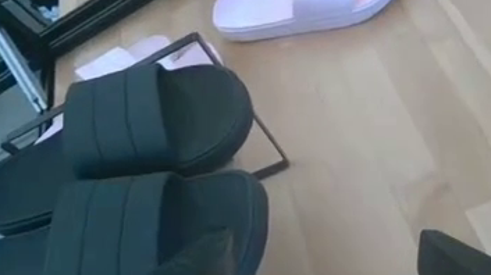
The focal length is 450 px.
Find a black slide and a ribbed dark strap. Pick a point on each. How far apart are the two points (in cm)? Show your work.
Black slide: pixel (156, 120), depth ≈ 28.7 cm
Ribbed dark strap: pixel (116, 143), depth ≈ 28.6 cm
Difference in the image plane ≈ 3.0 cm
Depth difference = 28.7 - 28.6 = 0.1 cm
Total distance = sqrt(difference in the image plane^2 + depth difference^2) = sqrt(3.0^2 + 0.1^2) = 3.0 cm
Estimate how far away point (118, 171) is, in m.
0.29
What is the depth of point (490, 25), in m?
0.45
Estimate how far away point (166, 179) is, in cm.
25.3
